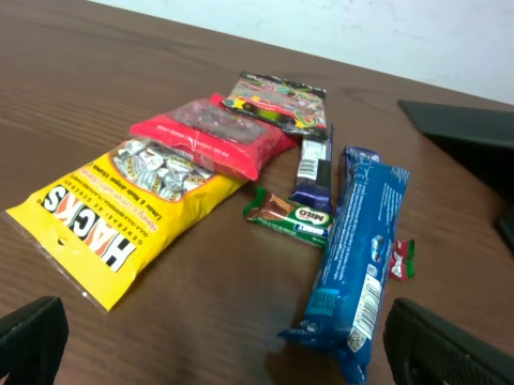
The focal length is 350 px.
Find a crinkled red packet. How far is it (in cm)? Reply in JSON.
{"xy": [403, 271], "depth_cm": 27.2}
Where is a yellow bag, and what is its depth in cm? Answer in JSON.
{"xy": [103, 219], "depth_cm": 24.7}
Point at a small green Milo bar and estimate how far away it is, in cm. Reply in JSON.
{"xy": [302, 222], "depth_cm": 28.2}
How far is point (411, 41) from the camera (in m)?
0.541
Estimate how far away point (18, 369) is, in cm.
8.0
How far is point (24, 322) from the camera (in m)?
0.077
